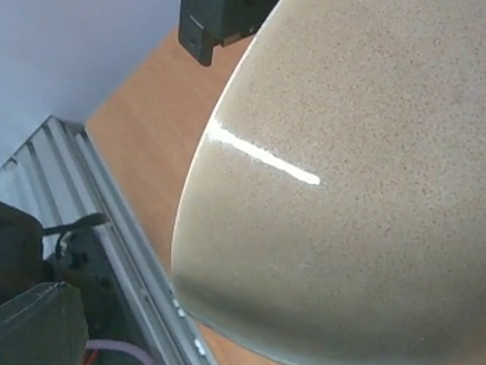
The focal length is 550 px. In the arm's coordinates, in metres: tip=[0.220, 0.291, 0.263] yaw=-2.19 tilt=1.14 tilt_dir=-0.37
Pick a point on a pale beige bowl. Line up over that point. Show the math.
Pale beige bowl: at (418, 153)
Going straight down, the gripper lands at: (324, 316)
Error right in the picture ~ 0.026 m
Error up in the picture ~ 0.016 m
Picture right, in the arm's axes = (cos(yaw), sin(yaw)) = (cos(-2.19), sin(-2.19)) = (-0.580, -0.814)
Picture up, in the arm's axes = (-sin(yaw), cos(yaw)) = (0.814, -0.580)
Move = error right * picture right + error up * picture up = 0.026 * (-0.580, -0.814) + 0.016 * (0.814, -0.580) = (-0.002, -0.030) m
Goal = tip + move = (0.220, 0.291) + (-0.002, -0.030) = (0.218, 0.261) m
Length of the move = sqrt((-0.002)**2 + (-0.030)**2) = 0.030 m
Lined up already (within 0.02 m)? 0.030 >= 0.02, so no
